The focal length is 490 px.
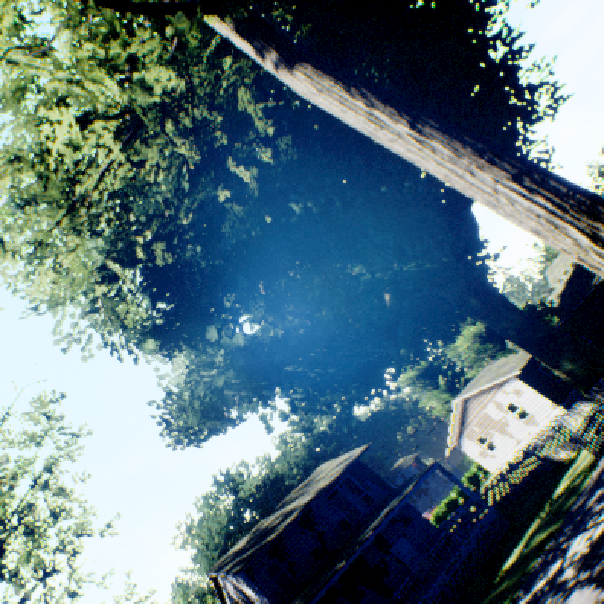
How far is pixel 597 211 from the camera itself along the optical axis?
5.54 m

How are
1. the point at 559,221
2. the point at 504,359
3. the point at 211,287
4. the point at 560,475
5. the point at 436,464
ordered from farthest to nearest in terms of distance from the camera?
the point at 504,359 → the point at 436,464 → the point at 560,475 → the point at 211,287 → the point at 559,221

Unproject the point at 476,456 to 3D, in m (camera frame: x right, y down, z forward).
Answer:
(14.72, 13.47, 42.84)

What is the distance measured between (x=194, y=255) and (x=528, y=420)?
93.8 feet

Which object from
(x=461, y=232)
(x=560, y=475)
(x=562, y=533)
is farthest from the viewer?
(x=461, y=232)

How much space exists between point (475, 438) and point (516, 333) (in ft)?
61.7

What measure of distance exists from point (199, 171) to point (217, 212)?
2.16 metres

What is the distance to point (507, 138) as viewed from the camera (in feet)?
89.2

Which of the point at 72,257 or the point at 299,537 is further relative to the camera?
the point at 299,537

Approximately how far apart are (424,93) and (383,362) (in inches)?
580

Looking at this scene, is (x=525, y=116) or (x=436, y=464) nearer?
(x=436, y=464)

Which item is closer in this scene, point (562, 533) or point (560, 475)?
point (562, 533)

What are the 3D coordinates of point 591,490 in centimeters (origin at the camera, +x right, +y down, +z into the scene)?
(995, 667, 1782)

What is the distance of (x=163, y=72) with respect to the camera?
8.70 meters

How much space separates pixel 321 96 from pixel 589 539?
14.1m

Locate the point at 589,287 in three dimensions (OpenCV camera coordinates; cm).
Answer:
(2164, -77, 4091)

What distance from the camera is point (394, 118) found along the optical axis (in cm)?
665

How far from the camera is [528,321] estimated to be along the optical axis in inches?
1041

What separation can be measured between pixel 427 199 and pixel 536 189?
48.7 ft

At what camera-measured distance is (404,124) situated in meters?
6.58

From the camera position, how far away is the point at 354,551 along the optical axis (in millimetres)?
21904

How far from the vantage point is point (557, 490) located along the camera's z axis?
2226cm

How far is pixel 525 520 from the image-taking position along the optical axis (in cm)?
2252
